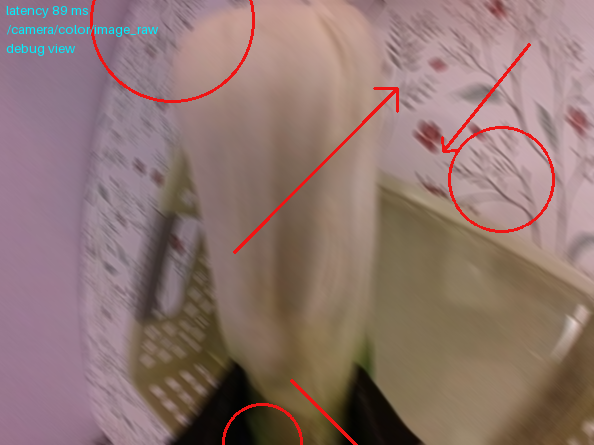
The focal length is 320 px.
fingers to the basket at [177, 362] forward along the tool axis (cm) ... 9.6
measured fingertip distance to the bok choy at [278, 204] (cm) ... 6.0
